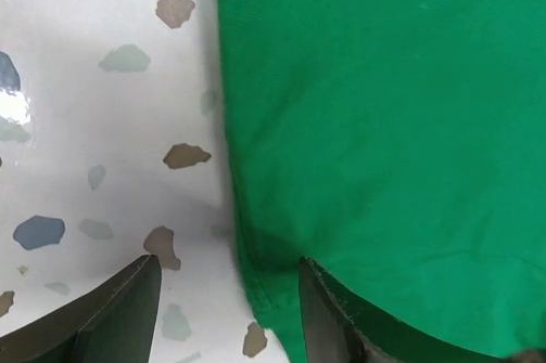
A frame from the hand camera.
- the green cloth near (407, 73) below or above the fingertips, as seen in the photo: above
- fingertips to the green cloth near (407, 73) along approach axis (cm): 5.0
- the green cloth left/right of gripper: right
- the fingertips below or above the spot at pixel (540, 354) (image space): above
